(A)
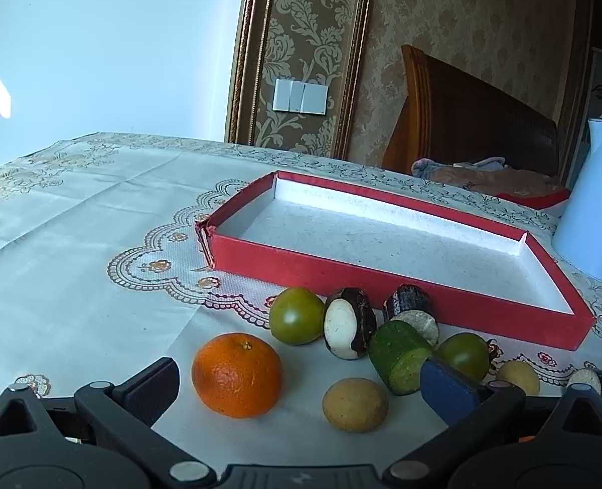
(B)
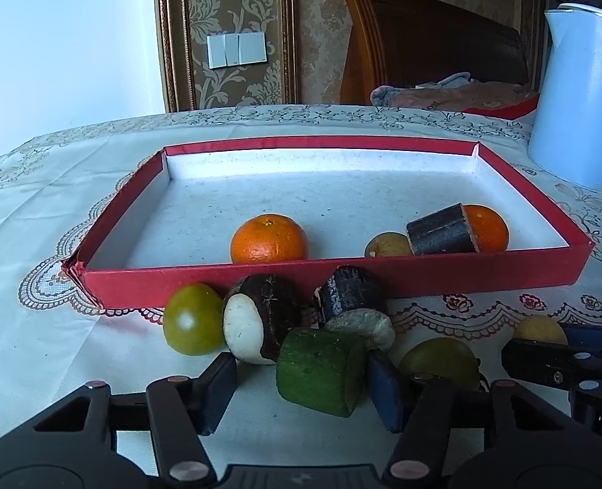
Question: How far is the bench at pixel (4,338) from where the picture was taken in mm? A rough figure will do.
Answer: 175 millimetres

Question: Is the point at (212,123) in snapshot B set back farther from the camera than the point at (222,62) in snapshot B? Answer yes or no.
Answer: no

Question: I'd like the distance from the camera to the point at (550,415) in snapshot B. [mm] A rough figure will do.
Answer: 68 millimetres

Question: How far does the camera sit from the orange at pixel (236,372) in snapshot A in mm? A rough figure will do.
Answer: 156 millimetres

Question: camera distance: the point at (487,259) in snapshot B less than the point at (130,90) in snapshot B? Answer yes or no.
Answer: yes

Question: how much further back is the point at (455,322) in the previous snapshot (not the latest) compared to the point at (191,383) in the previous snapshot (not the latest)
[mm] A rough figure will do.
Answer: 78 millimetres

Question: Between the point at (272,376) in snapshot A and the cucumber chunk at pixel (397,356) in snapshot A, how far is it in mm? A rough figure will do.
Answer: 68 millimetres

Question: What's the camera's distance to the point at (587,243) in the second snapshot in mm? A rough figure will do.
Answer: 198 millimetres

